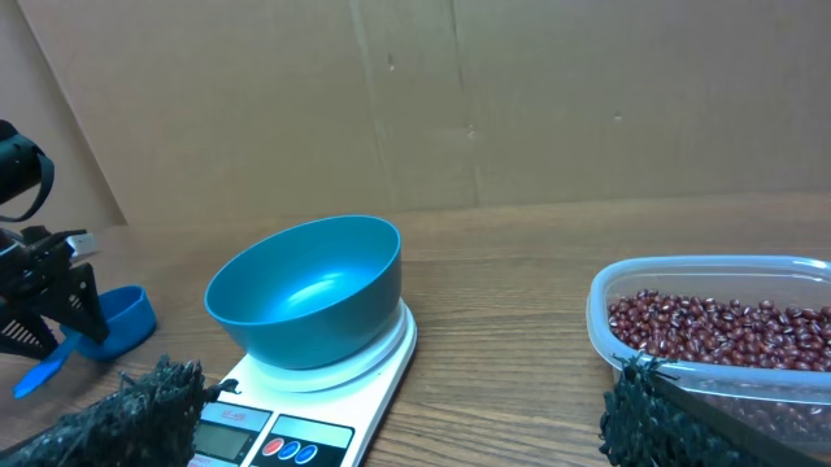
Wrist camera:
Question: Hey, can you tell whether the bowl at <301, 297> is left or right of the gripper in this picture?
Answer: left

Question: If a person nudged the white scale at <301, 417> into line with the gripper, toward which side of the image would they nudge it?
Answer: right

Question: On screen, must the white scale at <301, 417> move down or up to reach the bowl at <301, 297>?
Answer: up

